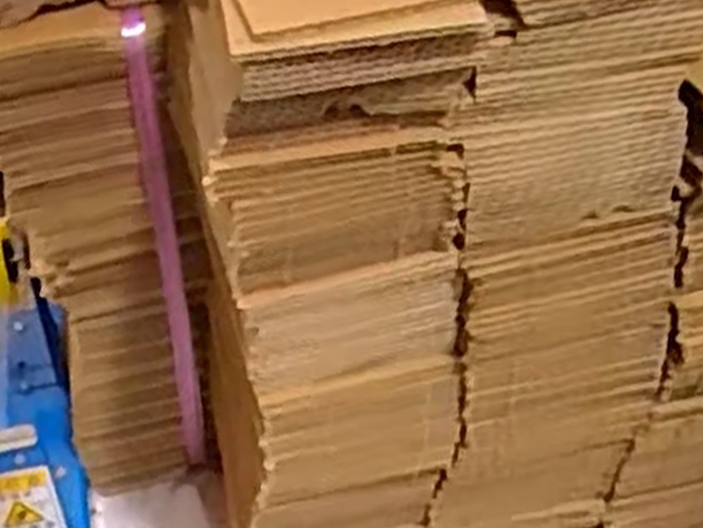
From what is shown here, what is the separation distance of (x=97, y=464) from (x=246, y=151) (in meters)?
0.323

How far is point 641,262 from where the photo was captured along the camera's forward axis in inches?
16.02

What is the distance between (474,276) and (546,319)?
35 millimetres

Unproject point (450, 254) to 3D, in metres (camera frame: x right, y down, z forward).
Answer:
(0.035, -0.003, 0.385)

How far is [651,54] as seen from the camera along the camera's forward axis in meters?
0.360

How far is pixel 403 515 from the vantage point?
1.517 feet

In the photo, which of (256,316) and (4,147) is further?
(4,147)

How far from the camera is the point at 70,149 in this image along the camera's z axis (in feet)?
1.582

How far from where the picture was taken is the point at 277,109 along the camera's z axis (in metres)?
0.337

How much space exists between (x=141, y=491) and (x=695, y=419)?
317 mm

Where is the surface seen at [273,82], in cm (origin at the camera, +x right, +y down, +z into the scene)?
(-2.4, -5.6, 32.4)

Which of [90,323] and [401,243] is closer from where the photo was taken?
[401,243]

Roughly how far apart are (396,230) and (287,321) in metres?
0.051

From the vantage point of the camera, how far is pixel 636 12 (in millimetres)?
350

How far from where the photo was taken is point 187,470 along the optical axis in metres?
0.634

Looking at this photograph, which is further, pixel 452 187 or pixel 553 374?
pixel 553 374

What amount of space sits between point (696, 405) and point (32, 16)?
32.7 cm

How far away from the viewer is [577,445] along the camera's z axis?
45.4 centimetres

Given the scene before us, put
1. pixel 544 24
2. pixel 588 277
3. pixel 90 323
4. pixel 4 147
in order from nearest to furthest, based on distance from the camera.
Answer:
1. pixel 544 24
2. pixel 588 277
3. pixel 4 147
4. pixel 90 323

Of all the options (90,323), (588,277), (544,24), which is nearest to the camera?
(544,24)

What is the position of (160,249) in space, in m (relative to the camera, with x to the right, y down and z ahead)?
(-0.095, -0.007, 0.523)

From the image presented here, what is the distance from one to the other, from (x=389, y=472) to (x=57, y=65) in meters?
0.225

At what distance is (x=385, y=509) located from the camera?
18.08 inches
